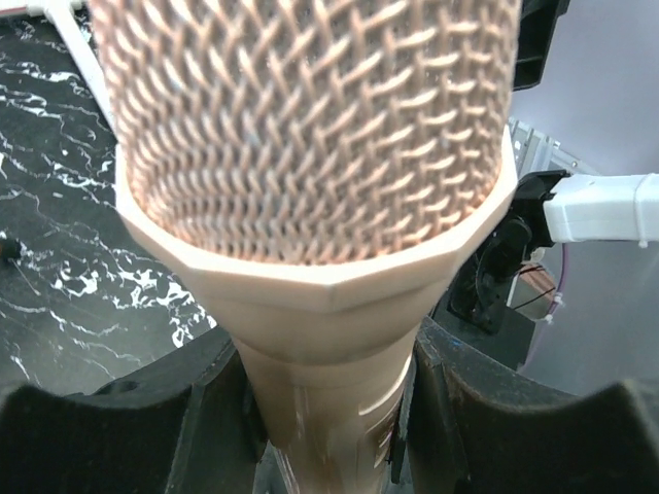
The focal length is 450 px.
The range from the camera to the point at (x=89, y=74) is 56 cm.
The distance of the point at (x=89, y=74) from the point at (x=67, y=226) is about 21 cm.
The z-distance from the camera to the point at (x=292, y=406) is 9 cm.
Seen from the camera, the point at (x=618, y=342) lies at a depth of 59 cm.
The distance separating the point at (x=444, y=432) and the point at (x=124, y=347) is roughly 43 cm.
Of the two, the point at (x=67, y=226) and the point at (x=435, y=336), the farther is the point at (x=67, y=226).
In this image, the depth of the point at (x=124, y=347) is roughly 44 cm.
